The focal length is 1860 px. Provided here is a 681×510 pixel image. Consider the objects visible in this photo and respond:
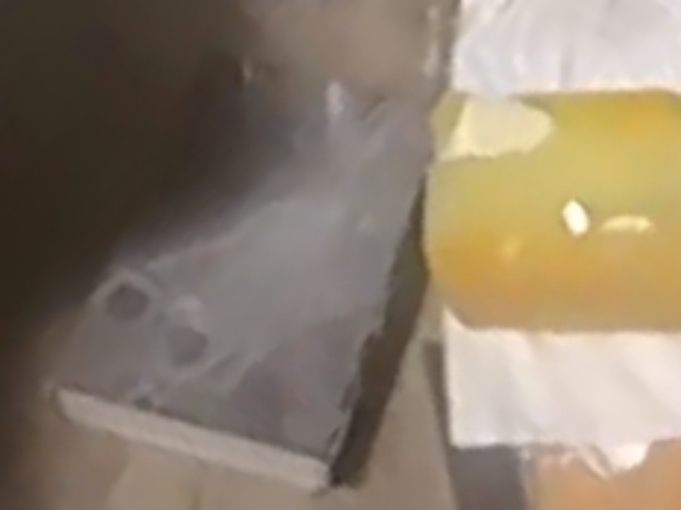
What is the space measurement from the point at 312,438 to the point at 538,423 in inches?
2.40

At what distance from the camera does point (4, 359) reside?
480mm

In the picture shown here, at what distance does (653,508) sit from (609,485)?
1.2 cm

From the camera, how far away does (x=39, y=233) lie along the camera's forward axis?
1.602 ft

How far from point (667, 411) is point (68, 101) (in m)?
0.177

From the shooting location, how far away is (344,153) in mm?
470

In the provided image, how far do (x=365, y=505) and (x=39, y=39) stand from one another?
15.7 centimetres

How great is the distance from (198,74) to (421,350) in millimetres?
92

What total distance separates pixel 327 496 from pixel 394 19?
13.8 cm

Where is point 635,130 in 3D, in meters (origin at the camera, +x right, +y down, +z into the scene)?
(0.072, -0.030, 0.447)

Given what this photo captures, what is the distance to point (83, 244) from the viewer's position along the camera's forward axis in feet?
1.579

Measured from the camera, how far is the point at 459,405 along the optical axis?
47.4 cm

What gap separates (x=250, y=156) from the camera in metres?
0.476

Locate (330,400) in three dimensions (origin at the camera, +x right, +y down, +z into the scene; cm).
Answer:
(-0.2, 3.5, 45.1)

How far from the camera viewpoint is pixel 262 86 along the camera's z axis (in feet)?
1.596

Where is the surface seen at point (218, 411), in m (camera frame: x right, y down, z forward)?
(-0.028, 0.037, 0.453)

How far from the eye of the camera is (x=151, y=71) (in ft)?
1.619

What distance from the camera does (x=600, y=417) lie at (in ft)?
1.545
